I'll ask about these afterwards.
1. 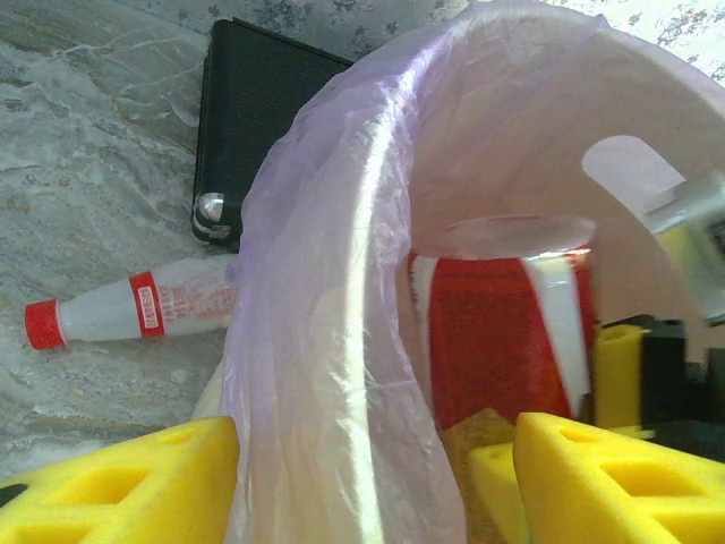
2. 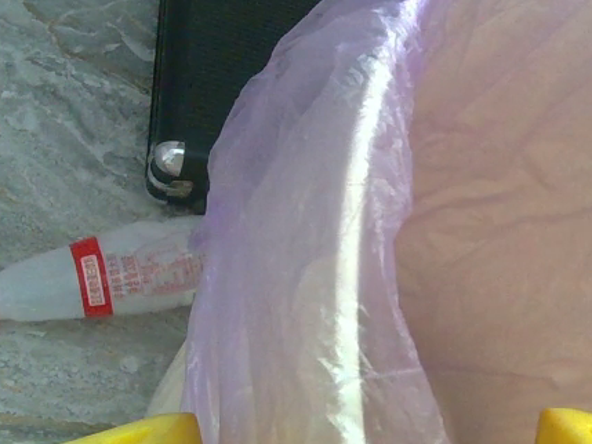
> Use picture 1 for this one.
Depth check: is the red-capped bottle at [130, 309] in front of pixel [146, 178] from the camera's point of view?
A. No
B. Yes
B
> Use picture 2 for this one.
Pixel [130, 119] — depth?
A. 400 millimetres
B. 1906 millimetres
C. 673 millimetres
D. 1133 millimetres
A
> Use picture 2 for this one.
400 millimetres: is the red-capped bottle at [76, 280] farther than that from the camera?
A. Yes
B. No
B
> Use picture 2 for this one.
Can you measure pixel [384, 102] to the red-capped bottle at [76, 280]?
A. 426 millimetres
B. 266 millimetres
B
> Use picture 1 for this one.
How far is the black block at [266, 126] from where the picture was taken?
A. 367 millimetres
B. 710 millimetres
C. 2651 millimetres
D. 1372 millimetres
A
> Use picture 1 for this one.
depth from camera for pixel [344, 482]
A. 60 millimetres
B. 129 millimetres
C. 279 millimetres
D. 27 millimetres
A
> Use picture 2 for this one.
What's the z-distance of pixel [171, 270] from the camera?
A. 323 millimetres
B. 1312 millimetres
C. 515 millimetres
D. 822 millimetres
A
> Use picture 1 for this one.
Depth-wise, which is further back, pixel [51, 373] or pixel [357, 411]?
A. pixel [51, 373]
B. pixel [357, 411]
A
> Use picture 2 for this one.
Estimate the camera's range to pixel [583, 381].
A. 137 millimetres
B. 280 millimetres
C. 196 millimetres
B
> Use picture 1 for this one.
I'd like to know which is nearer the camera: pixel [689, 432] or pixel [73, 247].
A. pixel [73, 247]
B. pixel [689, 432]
B
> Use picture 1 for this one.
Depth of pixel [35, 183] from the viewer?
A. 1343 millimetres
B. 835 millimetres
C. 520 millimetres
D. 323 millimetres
D
